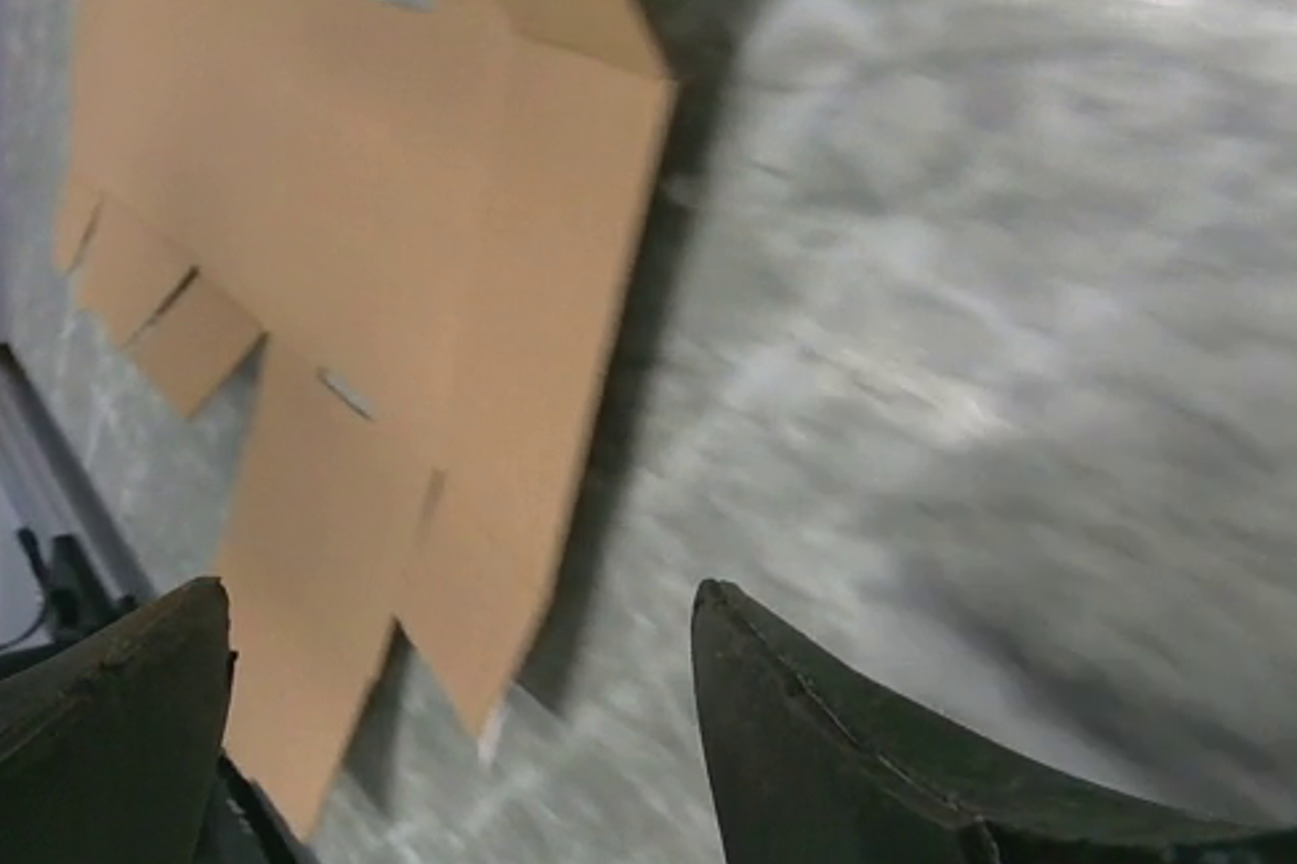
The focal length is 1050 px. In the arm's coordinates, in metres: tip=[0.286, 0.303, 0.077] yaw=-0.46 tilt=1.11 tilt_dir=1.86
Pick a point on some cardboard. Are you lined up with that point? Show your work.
Cardboard: pixel (373, 102)
Going straight down, the gripper lands at: (755, 546)
Gap right in the picture ~ -0.127 m
Gap up in the picture ~ 0.093 m
Picture right, in the arm's axes = (cos(yaw), sin(yaw)) = (cos(-0.46), sin(-0.46)) = (0.896, -0.444)
Picture up, in the arm's axes = (-sin(yaw), cos(yaw)) = (0.444, 0.896)
Move = gap right * picture right + gap up * picture up = -0.127 * (0.896, -0.444) + 0.093 * (0.444, 0.896) = (-0.073, 0.140) m
New position = tip + move = (0.286, 0.303) + (-0.073, 0.140) = (0.213, 0.443) m
Distance to move = sqrt((-0.073)**2 + 0.140**2) = 0.158 m
Lined up (within 0.02 m)? 0.158 >= 0.02, so no
